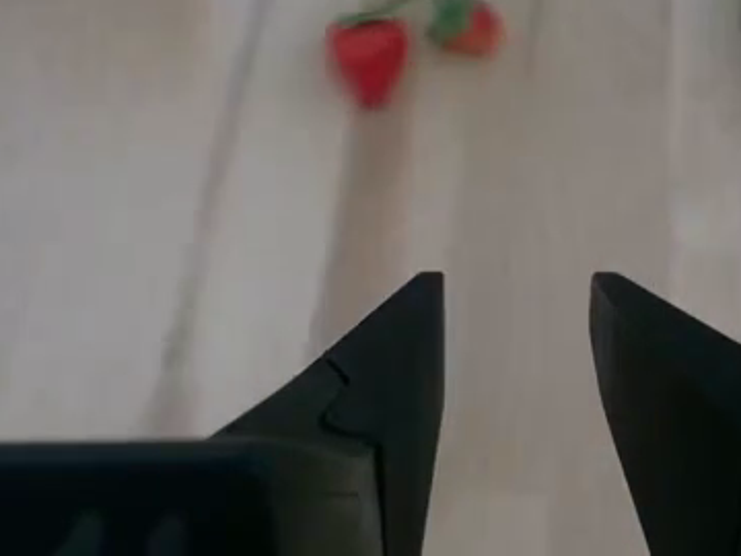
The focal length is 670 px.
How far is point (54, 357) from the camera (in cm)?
21.7
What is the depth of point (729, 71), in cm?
31.7
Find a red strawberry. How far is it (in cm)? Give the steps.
Position in the image: (367, 38)
Edges: (368, 15), (368, 106)
Span in pixels = 106 - 15 = 91 px
True span ≈ 3.4 cm
Depth = focal length * true span / span in pixels = 670 * 3.4 / 91 = 25.0 cm
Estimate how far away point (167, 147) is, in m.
0.245
